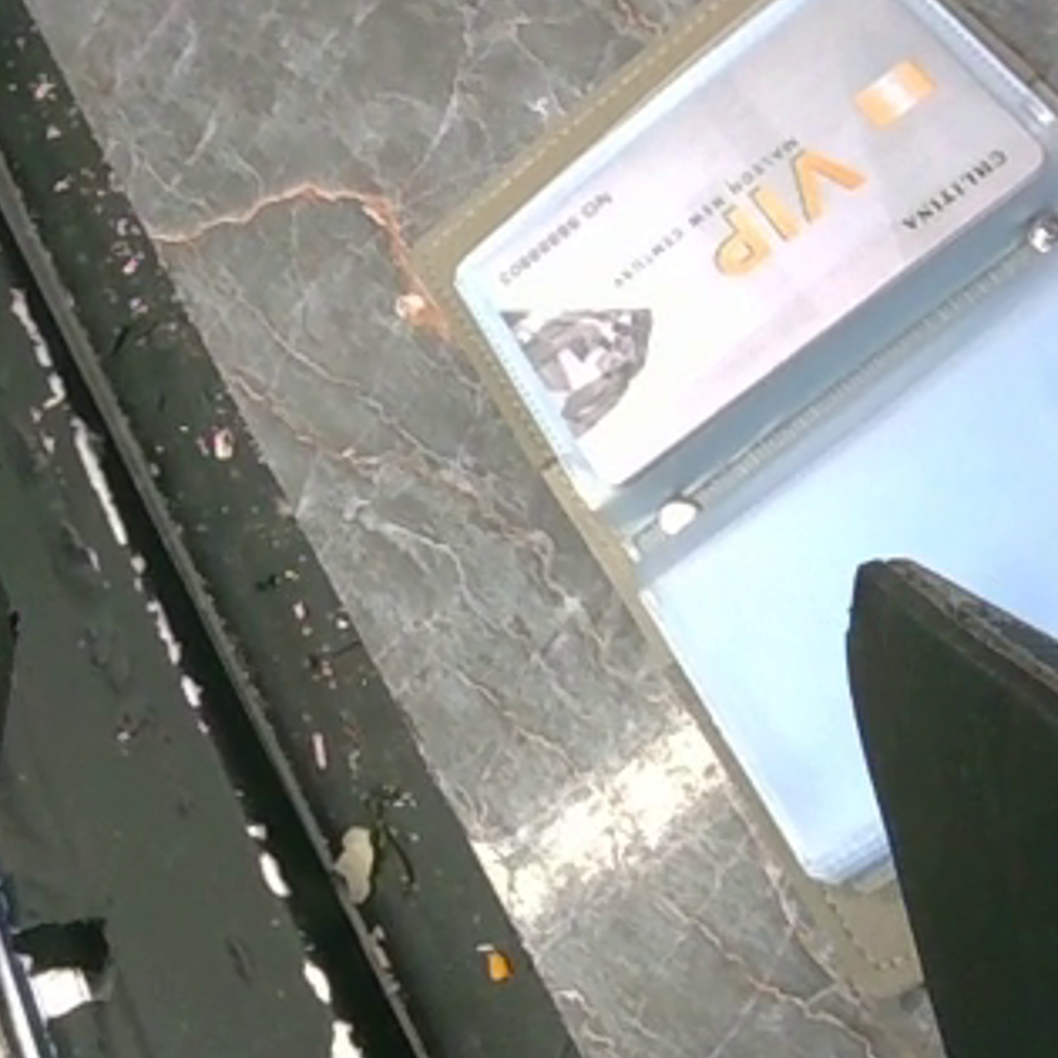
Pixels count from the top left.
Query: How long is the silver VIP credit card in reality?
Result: 8.9 cm
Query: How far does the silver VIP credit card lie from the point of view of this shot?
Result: 23.9 cm
